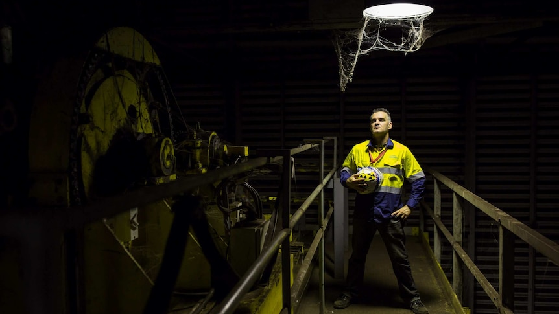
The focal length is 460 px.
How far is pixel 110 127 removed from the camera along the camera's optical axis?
3.09 metres

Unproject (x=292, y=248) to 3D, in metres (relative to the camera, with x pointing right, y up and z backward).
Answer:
(0.17, -1.24, -6.17)

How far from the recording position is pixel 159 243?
369 cm

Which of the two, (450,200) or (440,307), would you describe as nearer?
(440,307)

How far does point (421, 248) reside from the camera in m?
6.95

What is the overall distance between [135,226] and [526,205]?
686 centimetres

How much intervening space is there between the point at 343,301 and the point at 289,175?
2702 millimetres

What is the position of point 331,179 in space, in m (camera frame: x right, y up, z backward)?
(0.64, -0.27, -5.61)

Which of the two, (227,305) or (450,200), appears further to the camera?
(450,200)

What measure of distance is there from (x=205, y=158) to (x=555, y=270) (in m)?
6.72

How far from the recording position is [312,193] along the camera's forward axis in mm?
3463

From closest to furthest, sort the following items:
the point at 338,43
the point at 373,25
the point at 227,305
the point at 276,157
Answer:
1. the point at 227,305
2. the point at 276,157
3. the point at 373,25
4. the point at 338,43

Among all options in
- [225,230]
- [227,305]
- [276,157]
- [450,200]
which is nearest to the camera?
[227,305]

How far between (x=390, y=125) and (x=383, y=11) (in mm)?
1185

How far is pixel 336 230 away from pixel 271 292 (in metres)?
2.13

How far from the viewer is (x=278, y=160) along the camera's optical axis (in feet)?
8.96

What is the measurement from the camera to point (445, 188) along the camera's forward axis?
7.83 metres

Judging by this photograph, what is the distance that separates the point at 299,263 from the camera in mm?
5977

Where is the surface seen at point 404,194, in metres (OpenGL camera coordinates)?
(2.12, -0.64, -7.77)

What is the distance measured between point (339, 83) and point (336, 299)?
4124 mm

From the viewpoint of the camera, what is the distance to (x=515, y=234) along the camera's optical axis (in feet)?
7.73

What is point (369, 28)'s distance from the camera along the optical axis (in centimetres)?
716

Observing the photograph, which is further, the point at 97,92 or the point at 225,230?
the point at 225,230
